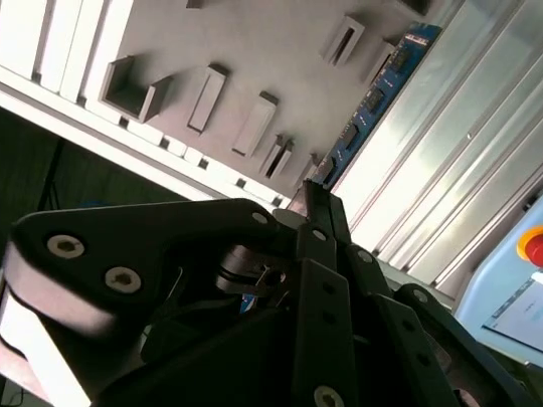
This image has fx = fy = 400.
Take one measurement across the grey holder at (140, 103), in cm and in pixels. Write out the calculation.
Real size ≈ 4.7 cm
Edge pixels: (106, 73), (162, 104)
Size in pixels = √((162 − 106)² + (104 − 73)²) = 64 px
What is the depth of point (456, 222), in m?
0.398
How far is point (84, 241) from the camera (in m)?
0.078
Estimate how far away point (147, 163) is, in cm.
37.9
